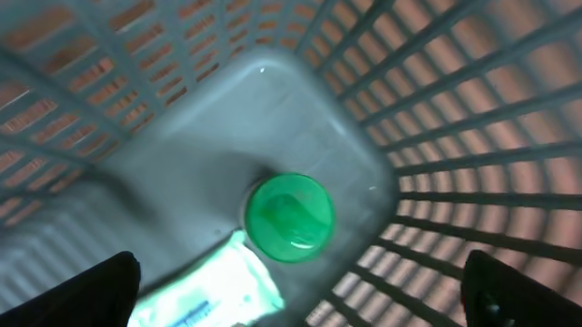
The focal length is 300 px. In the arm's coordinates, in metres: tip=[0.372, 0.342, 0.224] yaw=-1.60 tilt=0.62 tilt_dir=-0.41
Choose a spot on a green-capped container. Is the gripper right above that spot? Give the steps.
Green-capped container: pixel (289, 218)
Going straight down, the gripper lands at: (253, 236)
Error right in the picture ~ 0.021 m
Error up in the picture ~ 0.011 m
Picture right, in the arm's axes = (cos(yaw), sin(yaw)) = (cos(-1.60), sin(-1.60)) = (-0.029, -1.000)
Picture up, in the arm's axes = (-sin(yaw), cos(yaw)) = (1.000, -0.029)
Move = error right * picture right + error up * picture up = 0.021 * (-0.029, -1.000) + 0.011 * (1.000, -0.029) = (0.010, -0.021) m
New position = tip + move = (0.372, 0.342) + (0.010, -0.021) = (0.382, 0.321) m
Length of the move = sqrt(0.010**2 + (-0.021)**2) = 0.023 m
Lined up (within 0.02 m)? 0.023 >= 0.02, so no
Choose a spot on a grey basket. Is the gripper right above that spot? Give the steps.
Grey basket: pixel (473, 108)
Going straight down, the gripper lands at: (253, 236)
Error right in the picture ~ 0.149 m
Error up in the picture ~ 0.086 m
Picture right, in the arm's axes = (cos(yaw), sin(yaw)) = (cos(-1.60), sin(-1.60)) = (-0.029, -1.000)
Picture up, in the arm's axes = (-sin(yaw), cos(yaw)) = (1.000, -0.029)
Move = error right * picture right + error up * picture up = 0.149 * (-0.029, -1.000) + 0.086 * (1.000, -0.029) = (0.082, -0.151) m
New position = tip + move = (0.372, 0.342) + (0.082, -0.151) = (0.454, 0.191) m
Length of the move = sqrt(0.082**2 + (-0.151)**2) = 0.172 m
Lined up (within 0.02 m)? 0.172 >= 0.02, so no
